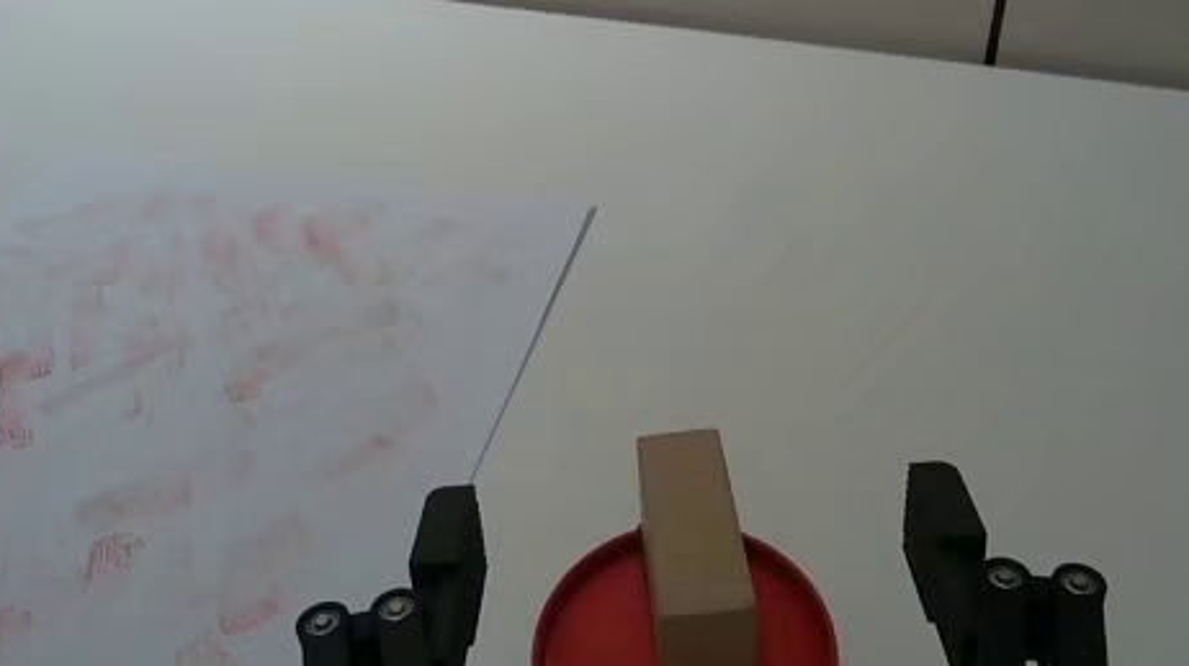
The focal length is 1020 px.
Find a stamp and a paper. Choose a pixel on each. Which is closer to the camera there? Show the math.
Stamp: at (696, 574), depth: about 19.0 cm
Paper: at (132, 397), depth: about 28.0 cm
Depths: 19.0 < 28.0
Closer to the camera: stamp
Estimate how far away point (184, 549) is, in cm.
24.0
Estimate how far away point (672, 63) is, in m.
0.45
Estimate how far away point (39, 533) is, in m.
0.24
